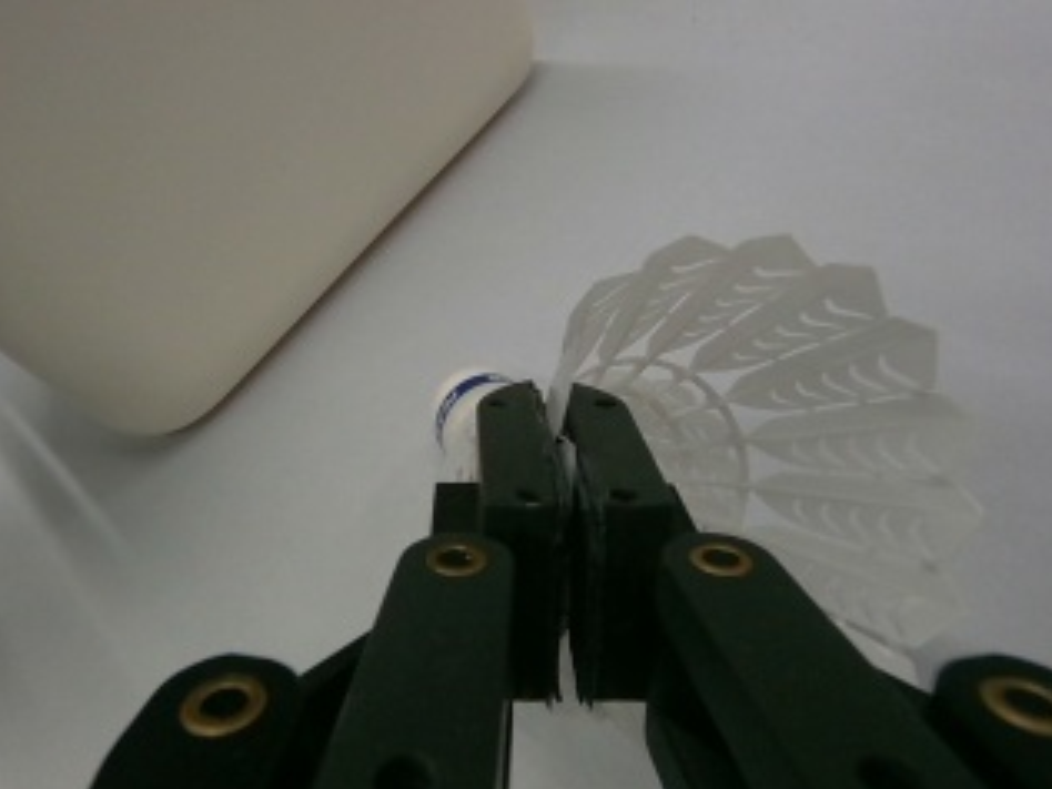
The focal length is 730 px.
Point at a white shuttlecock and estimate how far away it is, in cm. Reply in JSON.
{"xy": [757, 357], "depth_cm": 15.0}
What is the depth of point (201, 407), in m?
0.252
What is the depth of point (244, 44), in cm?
21.7
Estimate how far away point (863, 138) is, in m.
0.210
